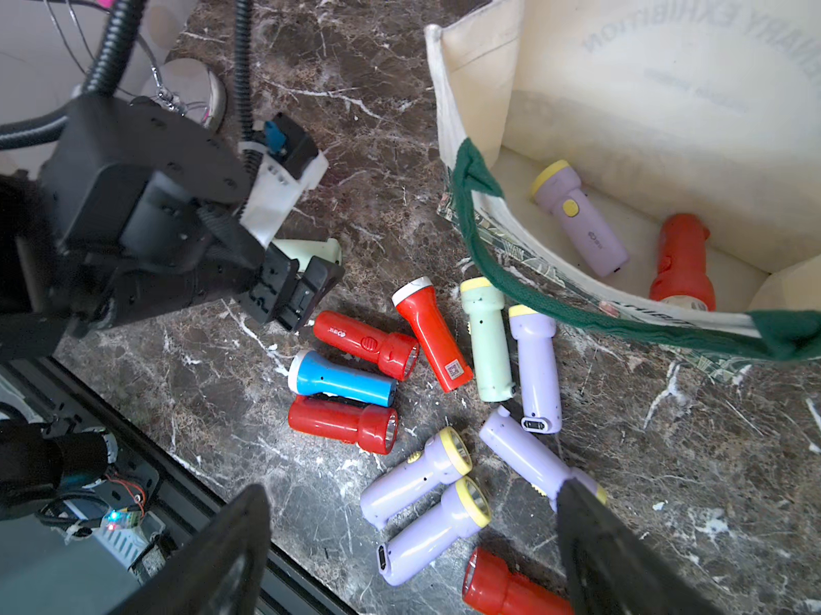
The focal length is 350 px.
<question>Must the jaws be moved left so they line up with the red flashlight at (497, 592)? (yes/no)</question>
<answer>no</answer>
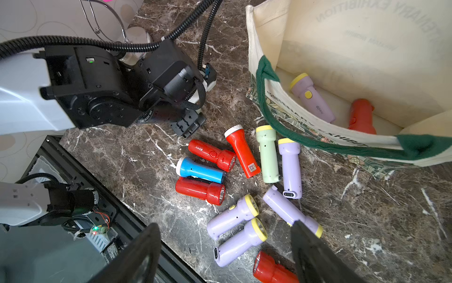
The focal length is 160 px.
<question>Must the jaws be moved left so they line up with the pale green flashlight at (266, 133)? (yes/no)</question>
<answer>no</answer>
